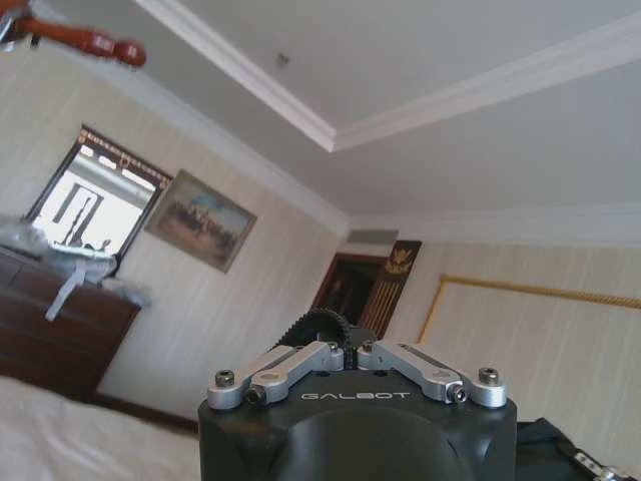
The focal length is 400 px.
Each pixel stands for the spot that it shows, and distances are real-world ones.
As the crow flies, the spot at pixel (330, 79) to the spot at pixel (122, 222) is 2.0 m.
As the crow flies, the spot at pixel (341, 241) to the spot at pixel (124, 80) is 2.5 m.
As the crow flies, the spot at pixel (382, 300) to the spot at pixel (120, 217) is 2.2 m.
